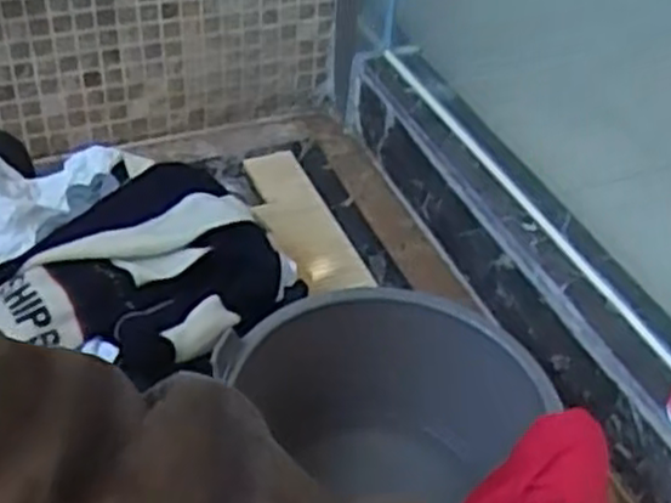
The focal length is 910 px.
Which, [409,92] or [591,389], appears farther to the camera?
[409,92]

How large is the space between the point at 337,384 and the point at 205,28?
0.919m

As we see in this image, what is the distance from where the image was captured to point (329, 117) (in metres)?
1.483

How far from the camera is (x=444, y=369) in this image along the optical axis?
0.761 metres

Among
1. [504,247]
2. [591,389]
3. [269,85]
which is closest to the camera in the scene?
[591,389]

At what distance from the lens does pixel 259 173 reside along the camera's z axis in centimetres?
128.9

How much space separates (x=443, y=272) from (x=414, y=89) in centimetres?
30.1

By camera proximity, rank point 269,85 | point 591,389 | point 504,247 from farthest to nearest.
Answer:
point 269,85 > point 504,247 > point 591,389

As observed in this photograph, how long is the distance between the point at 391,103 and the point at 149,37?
1.426ft

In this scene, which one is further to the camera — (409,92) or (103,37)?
(103,37)

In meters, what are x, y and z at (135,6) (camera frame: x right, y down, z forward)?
(-0.325, -0.397, 1.474)

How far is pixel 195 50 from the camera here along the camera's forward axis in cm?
156.8

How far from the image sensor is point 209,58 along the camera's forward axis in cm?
157.6

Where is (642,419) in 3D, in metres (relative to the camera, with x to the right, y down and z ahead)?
(0.281, 0.154, 0.827)

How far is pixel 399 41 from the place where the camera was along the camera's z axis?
146.8 cm

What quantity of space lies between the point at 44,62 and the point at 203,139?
26.8cm

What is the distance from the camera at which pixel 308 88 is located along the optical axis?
1.531 meters

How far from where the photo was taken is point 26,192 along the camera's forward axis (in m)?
1.150

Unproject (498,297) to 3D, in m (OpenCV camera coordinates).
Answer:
(0.185, 0.052, 1.028)

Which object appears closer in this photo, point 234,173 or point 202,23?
point 234,173

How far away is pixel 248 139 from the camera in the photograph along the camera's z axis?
4.870 ft

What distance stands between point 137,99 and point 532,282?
0.738 m

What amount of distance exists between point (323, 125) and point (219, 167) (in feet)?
0.704
